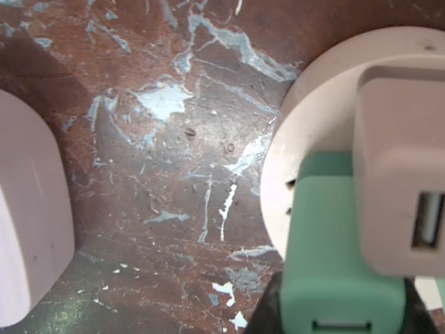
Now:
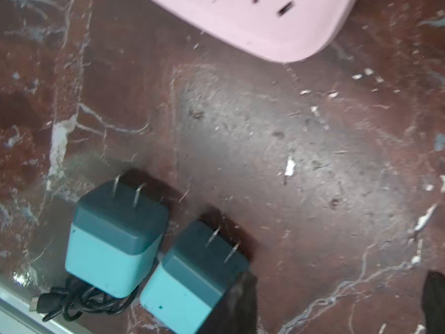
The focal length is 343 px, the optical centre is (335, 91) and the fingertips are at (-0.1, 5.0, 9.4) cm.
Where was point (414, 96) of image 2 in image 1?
[172, 274]
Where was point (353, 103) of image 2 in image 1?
[125, 289]
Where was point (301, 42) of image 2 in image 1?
[8, 314]
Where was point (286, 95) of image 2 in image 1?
[66, 297]
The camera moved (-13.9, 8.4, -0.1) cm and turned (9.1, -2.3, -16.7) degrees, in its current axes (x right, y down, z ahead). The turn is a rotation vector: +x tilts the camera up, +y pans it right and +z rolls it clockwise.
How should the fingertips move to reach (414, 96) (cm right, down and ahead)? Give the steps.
Match in image 1: (172, 274)
Lens distortion: small
With the camera's turn undone = (172, 274) rotated by (-9.1, 2.3, 16.7) degrees = (118, 286)
Parallax in x = 118 − 414 = -296 px
Pixels from centre = 118 − 335 = -217 px
Depth = (focal length × move right − pixels from centre × move ahead) / parallax = (343 × (-13.9) − (-217) × (-0.1)) / (-296) = (-4767.7 − 21.7) / (-296) = -4789.4 / (-296) = 16.2 cm
Right of the camera = (x − centre x) × depth / focal length = (414 − 335) × 16.2 / 343 = 3.7 cm
Down from the camera = (y − centre y) × depth / focal length = (96 − 91) × 16.2 / 343 = 0.2 cm
From the fingertips = (right, down, depth) − fingertips = (3.7, 0.2, 16.2) − (-0.1, 5.0, 9.4) = (3.8, -4.8, 6.8) cm
Is that point where the fingertips would close? no
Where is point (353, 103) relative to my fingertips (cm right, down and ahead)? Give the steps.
Match in image 1: (125, 289)
Lens distortion: small
With the camera's turn undone = (125, 289) rotated by (-9.1, 2.3, 16.7) degrees = (66, 286)
Parallax in x = 66 − 353 = -287 px
Pixels from centre = 66 − 335 = -269 px
Depth = (focal length × move right − pixels from centre × move ahead) / parallax = (343 × (-13.9) − (-269) × (-0.1)) / (-287) = (-4767.7 − 26.9) / (-287) = -4794.6 / (-287) = 16.7 cm
Right of the camera = (x − centre x) × depth / focal length = (353 − 335) × 16.7 / 343 = 0.9 cm
Down from the camera = (y − centre y) × depth / focal length = (103 − 91) × 16.7 / 343 = 0.6 cm
From the fingertips = (right, down, depth) − fingertips = (0.9, 0.6, 16.7) − (-0.1, 5.0, 9.4) = (1.0, -4.4, 7.3) cm
Is that point where the fingertips would close? no
